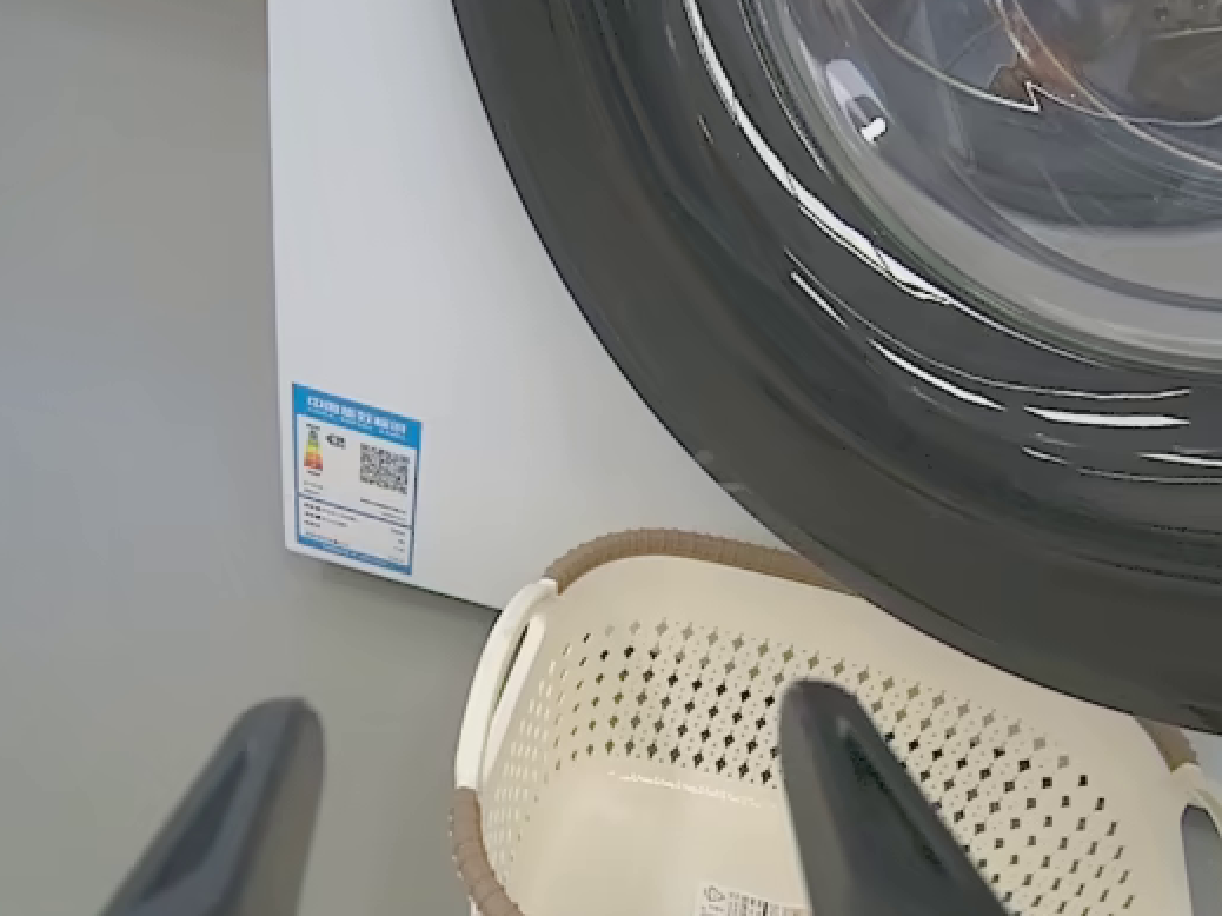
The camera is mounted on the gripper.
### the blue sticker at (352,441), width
Around 63 mm

